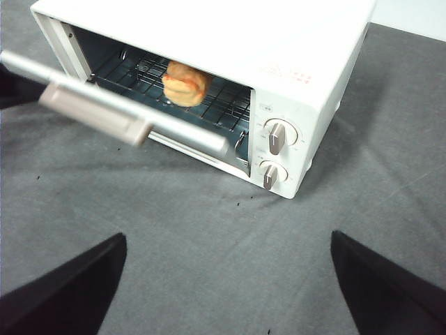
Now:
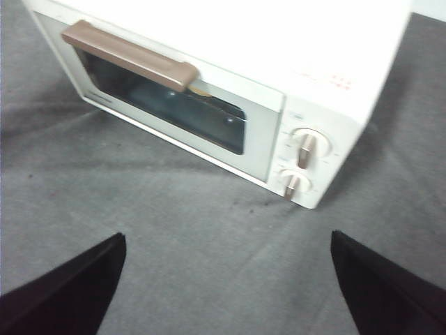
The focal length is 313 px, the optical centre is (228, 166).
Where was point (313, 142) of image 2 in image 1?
[282, 130]
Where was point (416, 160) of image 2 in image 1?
[390, 156]
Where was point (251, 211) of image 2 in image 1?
[238, 204]
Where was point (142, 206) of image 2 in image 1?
[138, 201]
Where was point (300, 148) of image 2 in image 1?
[270, 135]
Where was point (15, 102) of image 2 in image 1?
[26, 113]
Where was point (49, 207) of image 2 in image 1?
[54, 204]
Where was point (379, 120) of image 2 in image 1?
[356, 122]
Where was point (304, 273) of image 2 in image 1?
[285, 258]
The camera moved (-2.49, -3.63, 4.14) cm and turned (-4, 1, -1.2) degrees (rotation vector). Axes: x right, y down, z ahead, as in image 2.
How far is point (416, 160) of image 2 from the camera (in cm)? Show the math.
In image 1: (390, 156)
Lens distortion: small
With the camera's turn undone = (390, 156) rotated by (4, -1, 1.2) degrees = (384, 138)
Shift in x = 384 - 416 = -32 px
Pixels from centre = 384 - 228 = 156 px
Depth = (focal length * move right - pixels from centre * move ahead) / shift = (313 * (-2.49) - 156 * 4.14) / (-32) = (-779.37 - 645.84) / (-32) = -1425.21 / (-32) = 44.5 cm
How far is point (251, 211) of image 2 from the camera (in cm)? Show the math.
In image 1: (238, 204)
Lens distortion: small
With the camera's turn undone = (238, 204) rotated by (4, -1, 1.2) degrees = (232, 182)
Shift in y = 182 - 211 = -29 px
Pixels from centre = 182 - 166 = 16 px
Depth = (focal length * move down - pixels from centre * move ahead) / shift = (313 * (-3.63) - 16 * 4.14) / (-29) = (-1136.19 - 66.24) / (-29) = -1202.43 / (-29) = 41.5 cm
